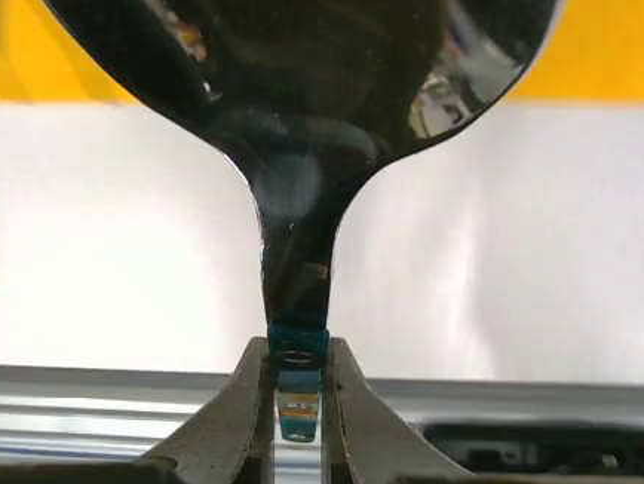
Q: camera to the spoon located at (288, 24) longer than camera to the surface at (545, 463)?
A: No.
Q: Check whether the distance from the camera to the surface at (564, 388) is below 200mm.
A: No.
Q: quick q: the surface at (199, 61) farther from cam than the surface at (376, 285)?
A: No.
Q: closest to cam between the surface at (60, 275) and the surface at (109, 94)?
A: The surface at (109, 94).
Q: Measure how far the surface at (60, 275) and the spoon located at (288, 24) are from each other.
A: 217mm.
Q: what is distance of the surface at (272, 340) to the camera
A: 118mm.
